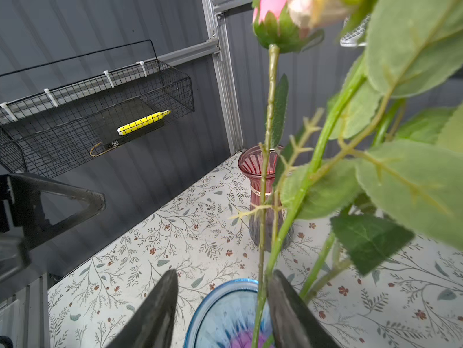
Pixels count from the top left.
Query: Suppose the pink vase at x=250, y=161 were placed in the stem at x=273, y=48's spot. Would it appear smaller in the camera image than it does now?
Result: No.
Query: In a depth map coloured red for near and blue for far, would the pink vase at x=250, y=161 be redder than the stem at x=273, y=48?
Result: No.
